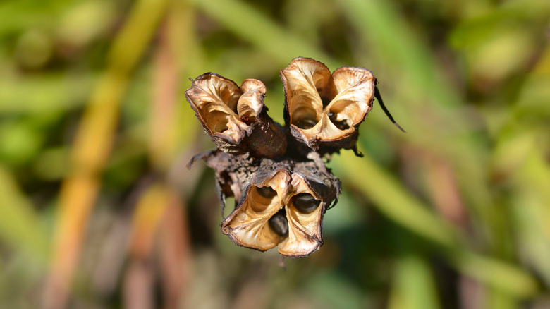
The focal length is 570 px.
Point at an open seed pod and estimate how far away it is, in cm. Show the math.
Position in the image: (283, 207)
Opposite edges: (233, 240), (333, 176)
Size in the image = √((333 − 233)² + (240 − 176)²) = 119 px
Real size ≈ 1.4 cm
Distance from the camera = focal length × real size ÷ size in the image = 570 × 1.4 ÷ 119 = 6.7 cm
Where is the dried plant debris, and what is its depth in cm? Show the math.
Position in the image: (266, 157)
Opposite edges: (245, 246), (312, 60)
Size in the image = √((312 − 245)² + (246 − 60)²) = 198 px
Real size ≈ 2.3 cm
Distance from the camera = focal length × real size ÷ size in the image = 570 × 2.3 ÷ 198 = 6.6 cm
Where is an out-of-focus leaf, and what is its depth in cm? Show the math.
Position in the image: (429, 225)
Opposite edges: (338, 160), (527, 295)
Size in the image = √((527 − 338)² + (295 − 160)²) = 232 px
Real size ≈ 5.4 cm
Distance from the camera = focal length × real size ÷ size in the image = 570 × 5.4 ÷ 232 = 13.3 cm
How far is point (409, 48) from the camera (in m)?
0.141
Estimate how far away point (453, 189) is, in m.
0.144
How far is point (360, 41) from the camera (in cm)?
16.2
